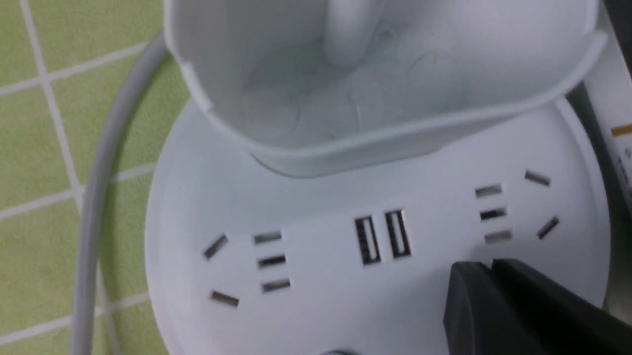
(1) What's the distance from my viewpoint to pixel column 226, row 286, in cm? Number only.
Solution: 11.1
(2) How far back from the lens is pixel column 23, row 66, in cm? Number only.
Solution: 14.0
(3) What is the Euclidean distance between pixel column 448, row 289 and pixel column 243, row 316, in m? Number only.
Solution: 0.053
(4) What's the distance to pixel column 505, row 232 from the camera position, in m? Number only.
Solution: 0.115
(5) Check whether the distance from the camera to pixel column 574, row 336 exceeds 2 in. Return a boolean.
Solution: True
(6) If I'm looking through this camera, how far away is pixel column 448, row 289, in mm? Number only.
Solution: 116
